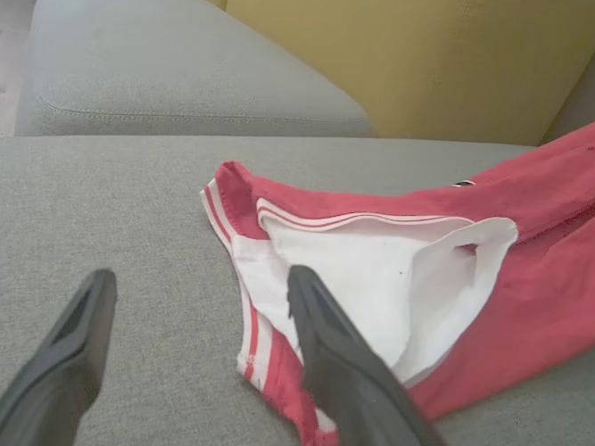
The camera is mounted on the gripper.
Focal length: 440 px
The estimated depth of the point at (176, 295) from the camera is 23.9 cm.
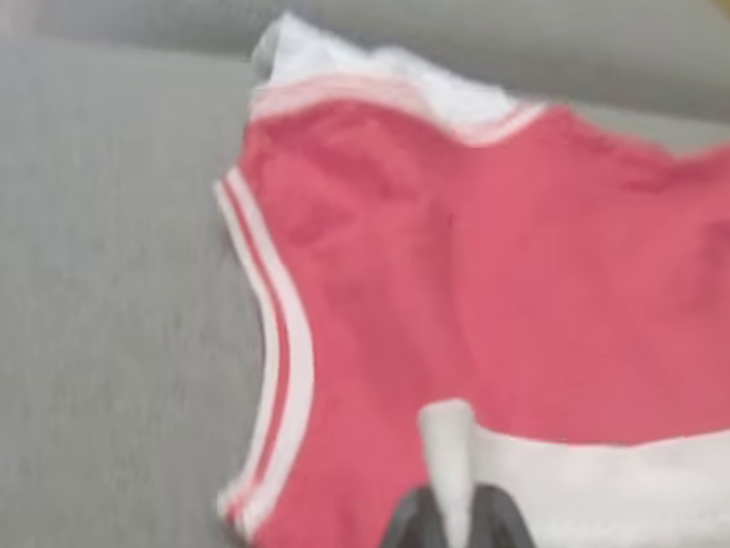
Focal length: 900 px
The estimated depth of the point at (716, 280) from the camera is 36.6 cm.
